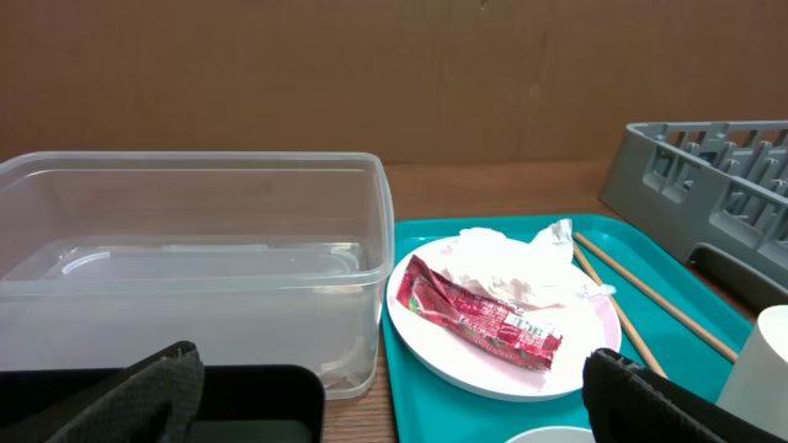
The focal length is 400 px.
The axial distance from the jaws to the teal tray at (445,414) is 11 centimetres.
The distance from the fingertips to the white tissue is 29 centimetres.
Only counting the approach direction, the crinkled red wrapper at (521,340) is forward of the fingertip plane by 16 centimetres.
Pointing the TCP at the white plate at (463,364) means moving it in the image down.
The lateral offset of the teal tray from the gripper fingertips is 3 centimetres to the right.
